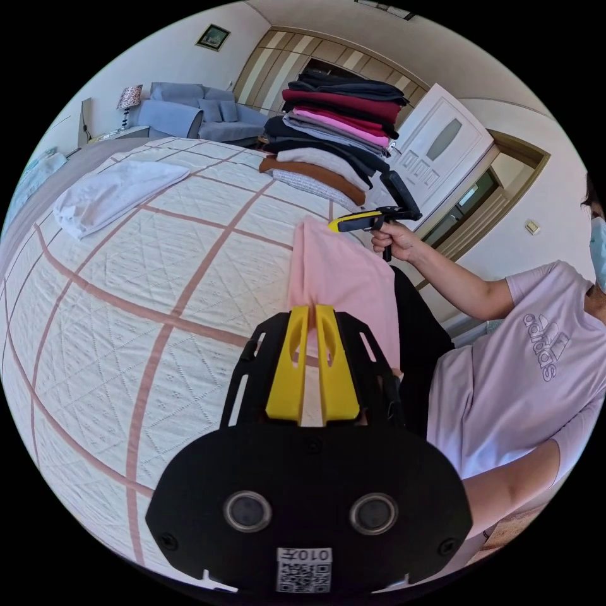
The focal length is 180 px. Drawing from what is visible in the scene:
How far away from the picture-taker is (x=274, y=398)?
0.218ft

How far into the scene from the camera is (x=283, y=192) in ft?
1.34

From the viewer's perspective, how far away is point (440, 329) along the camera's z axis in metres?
0.45

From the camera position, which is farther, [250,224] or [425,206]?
[425,206]

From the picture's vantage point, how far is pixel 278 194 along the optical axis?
38.8cm

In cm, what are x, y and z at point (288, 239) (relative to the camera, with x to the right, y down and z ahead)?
(-3.0, -12.3, 29.6)

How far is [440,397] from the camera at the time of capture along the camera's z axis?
28.7 centimetres

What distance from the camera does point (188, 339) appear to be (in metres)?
0.15

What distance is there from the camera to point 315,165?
412 mm

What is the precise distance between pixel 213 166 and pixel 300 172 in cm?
25.5

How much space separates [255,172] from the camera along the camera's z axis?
16.73 inches

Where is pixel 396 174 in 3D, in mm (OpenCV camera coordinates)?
(169, -253, 249)

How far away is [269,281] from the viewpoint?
230mm

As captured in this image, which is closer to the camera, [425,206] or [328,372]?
[328,372]

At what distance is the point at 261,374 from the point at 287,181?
0.56 metres

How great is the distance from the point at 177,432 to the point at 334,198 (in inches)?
24.40

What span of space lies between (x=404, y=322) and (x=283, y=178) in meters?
0.53

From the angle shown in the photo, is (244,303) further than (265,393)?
Yes

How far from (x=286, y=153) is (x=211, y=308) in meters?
0.49

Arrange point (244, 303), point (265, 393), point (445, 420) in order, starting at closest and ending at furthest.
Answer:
1. point (265, 393)
2. point (244, 303)
3. point (445, 420)

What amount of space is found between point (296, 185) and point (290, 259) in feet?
1.15

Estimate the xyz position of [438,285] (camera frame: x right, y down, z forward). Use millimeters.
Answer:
(310, -56, 345)

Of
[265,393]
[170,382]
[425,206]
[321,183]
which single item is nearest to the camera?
[265,393]
